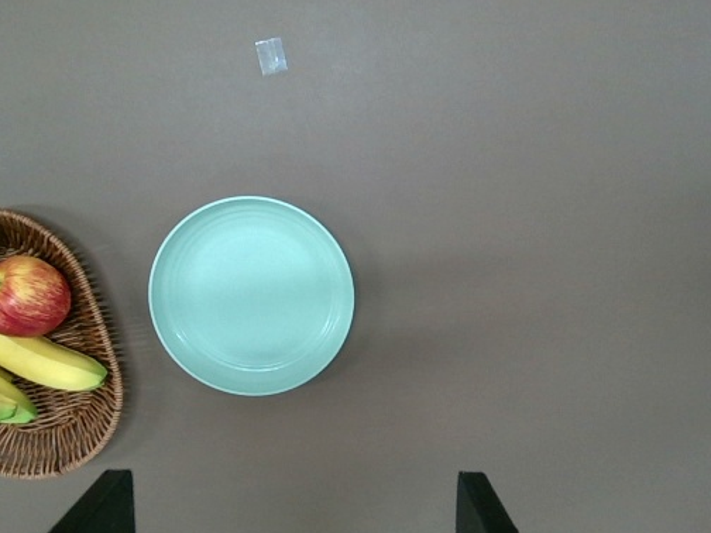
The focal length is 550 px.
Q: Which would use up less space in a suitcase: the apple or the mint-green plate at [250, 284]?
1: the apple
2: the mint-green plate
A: 1
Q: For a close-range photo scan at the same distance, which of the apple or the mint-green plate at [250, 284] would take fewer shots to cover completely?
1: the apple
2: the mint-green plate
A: 1
